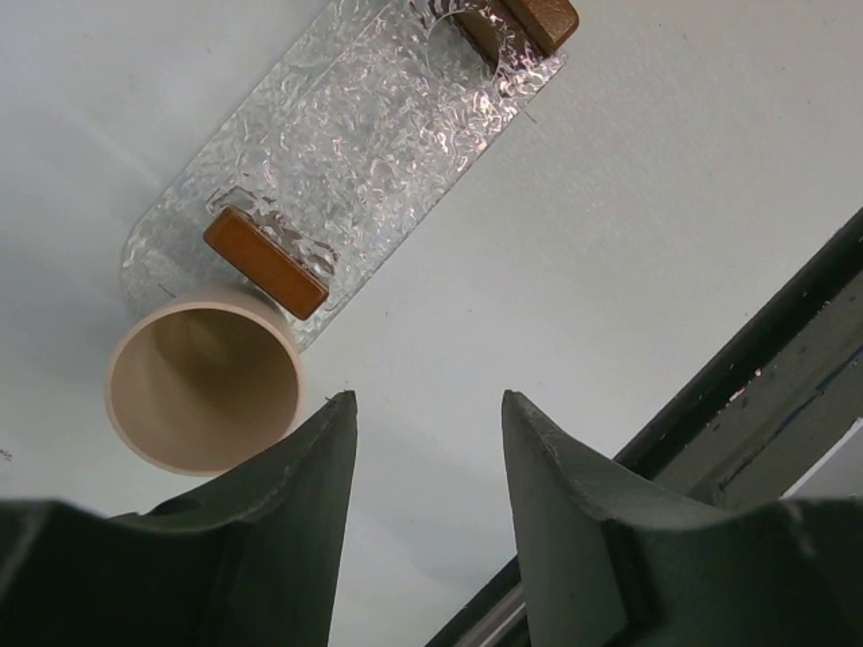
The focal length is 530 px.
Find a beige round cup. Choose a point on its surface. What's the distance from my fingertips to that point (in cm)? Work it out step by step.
Where the fingertips would meet: pixel (429, 390), depth ≈ 14.9 cm
Beige round cup: pixel (205, 384), depth ≈ 28.4 cm
Ahead = object depth − fingertip depth = 28.4 − 14.9 = 13.5 cm
Right of the fingertips ≈ -12.3 cm
Down from the fingertips ≈ 1.3 cm
Total distance = √(ahead² + right² + down²) = √(13.5² + (-12.3)² + 1.3²) = 18.3 cm
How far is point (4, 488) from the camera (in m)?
0.313
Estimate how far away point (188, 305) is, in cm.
20.5
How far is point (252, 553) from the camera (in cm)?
6.3
